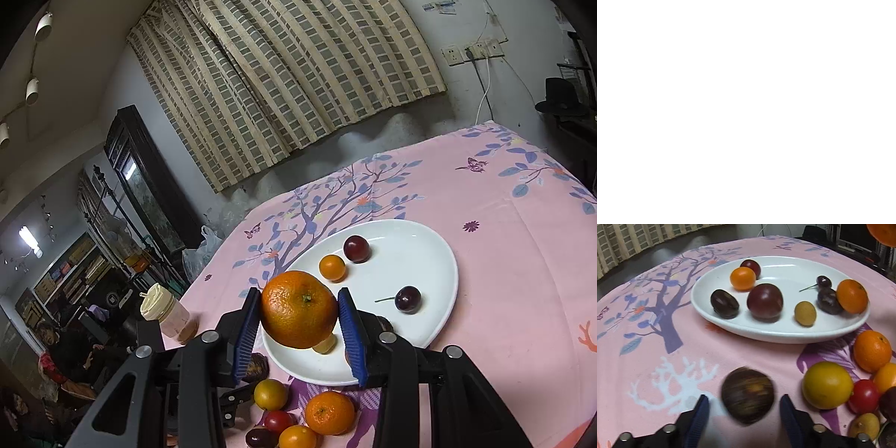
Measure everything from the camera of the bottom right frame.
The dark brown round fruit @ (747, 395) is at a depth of 10 cm.
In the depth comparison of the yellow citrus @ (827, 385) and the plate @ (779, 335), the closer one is the yellow citrus.
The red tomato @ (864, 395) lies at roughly 9 cm from the camera.
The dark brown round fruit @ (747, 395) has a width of 4 cm.
